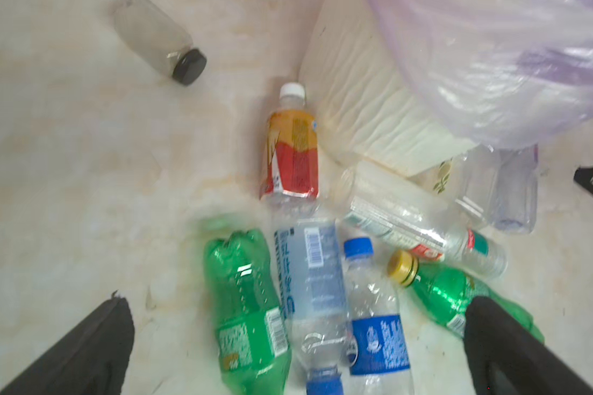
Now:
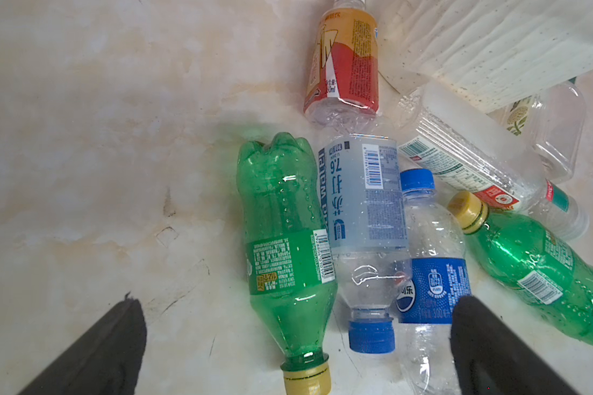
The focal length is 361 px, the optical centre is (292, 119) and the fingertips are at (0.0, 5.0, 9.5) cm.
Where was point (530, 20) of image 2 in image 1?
[418, 123]
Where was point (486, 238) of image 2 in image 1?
[420, 288]
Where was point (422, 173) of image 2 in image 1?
[361, 241]
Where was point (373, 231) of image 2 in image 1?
[317, 303]
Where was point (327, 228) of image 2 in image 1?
[281, 304]
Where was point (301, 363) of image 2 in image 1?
out of view
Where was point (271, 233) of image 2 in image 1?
[232, 319]
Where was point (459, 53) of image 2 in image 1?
[378, 141]
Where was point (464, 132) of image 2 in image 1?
[391, 202]
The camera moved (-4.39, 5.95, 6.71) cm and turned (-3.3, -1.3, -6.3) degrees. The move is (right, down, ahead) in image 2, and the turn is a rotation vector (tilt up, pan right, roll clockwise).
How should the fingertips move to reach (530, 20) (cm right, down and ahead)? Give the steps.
Match in image 1: (418, 123)
Lens distortion: small
Corrected for the turn = (418, 123) rotated by (3.3, 1.3, 6.3) degrees = (427, 117)
Parallax in x = 427 - 530 = -103 px
Pixels from centre = 427 - 292 = 135 px
Depth = (focal length * move right - pixels from centre * move ahead) / parallax = (361 * (-4.39) - 135 * 6.71) / (-103) = (-1584.79 - 905.85) / (-103) = -2490.64 / (-103) = 24.2 cm
Right of the camera: about 15.9 cm
Down from the camera: about -6.2 cm
From the fingertips = (right, down, depth) - fingertips = (15.9, -6.2, 24.2) - (0.0, 5.0, 9.5) = (15.9, -11.2, 14.7) cm
Between the fingers? no
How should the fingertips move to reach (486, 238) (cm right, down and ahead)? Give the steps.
Match in image 1: (420, 288)
Lens distortion: small
Corrected for the turn = (420, 288) rotated by (3.3, 1.3, 6.3) degrees = (408, 278)
Parallax in x = 408 - 486 = -78 px
Pixels from centre = 408 - 292 = 116 px
Depth = (focal length * move right - pixels from centre * move ahead) / parallax = (361 * (-4.39) - 116 * 6.71) / (-78) = (-1584.79 - 778.36) / (-78) = -2363.15 / (-78) = 30.3 cm
Right of the camera: about 16.3 cm
Down from the camera: about 9.4 cm
From the fingertips = (right, down, depth) - fingertips = (16.3, 9.4, 30.3) - (0.0, 5.0, 9.5) = (16.3, 4.4, 20.8) cm
Between the fingers? no
